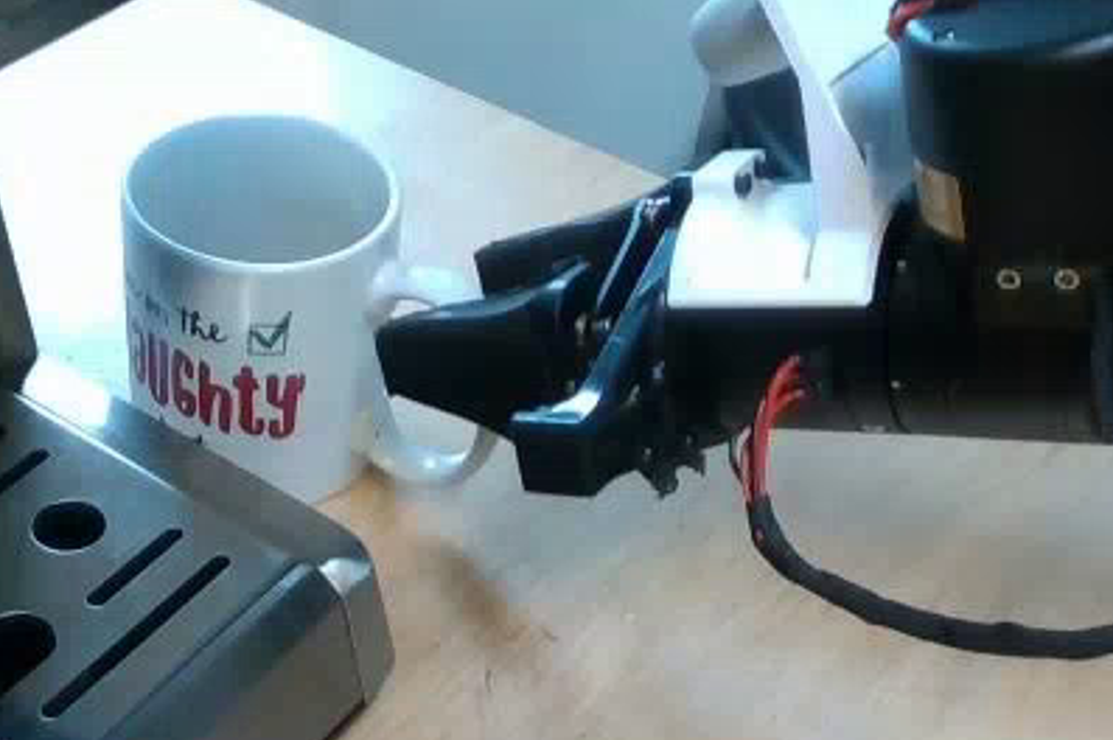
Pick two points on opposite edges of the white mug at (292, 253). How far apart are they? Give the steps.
Real size ≈ 11.5 cm
Endpoints: (277, 116), (321, 497)
Size in the image = √((321 − 277)² + (497 − 116)²) = 384 px
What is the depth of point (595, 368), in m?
0.411
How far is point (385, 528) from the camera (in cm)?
52.4
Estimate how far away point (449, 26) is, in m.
1.440
